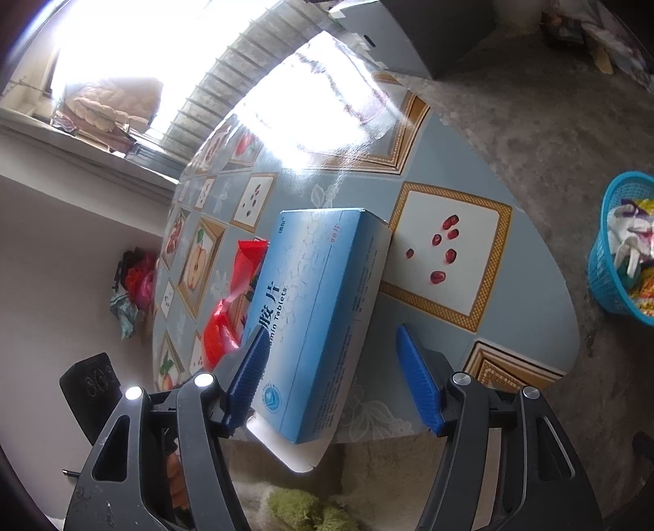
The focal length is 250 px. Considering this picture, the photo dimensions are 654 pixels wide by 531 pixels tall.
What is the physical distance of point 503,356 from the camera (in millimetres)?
86

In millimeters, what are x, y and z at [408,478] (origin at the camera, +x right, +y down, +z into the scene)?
(58, 167, 142)

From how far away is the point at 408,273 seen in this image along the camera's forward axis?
0.411 feet

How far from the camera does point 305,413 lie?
10.6cm

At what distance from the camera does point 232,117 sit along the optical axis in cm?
43.9

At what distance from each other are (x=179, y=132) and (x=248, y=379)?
2587 millimetres

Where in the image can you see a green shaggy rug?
[302,511]

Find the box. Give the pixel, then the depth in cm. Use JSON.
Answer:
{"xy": [314, 319], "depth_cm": 11.5}

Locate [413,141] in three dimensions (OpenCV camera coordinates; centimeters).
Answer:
(5.1, -8.3, 14.3)

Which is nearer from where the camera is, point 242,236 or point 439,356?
point 439,356

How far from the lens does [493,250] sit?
0.330 ft

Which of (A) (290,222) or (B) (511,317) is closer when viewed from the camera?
(B) (511,317)

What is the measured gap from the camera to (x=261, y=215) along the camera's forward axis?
0.757 feet

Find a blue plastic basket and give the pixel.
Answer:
[621,262]

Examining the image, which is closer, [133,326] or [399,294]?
[399,294]

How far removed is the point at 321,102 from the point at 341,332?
0.776 ft

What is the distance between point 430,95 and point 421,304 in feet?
3.019

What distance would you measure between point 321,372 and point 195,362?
234 millimetres

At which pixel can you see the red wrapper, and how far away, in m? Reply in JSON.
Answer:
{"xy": [217, 335], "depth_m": 0.197}

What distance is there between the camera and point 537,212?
434 millimetres

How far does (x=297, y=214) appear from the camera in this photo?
0.145 meters
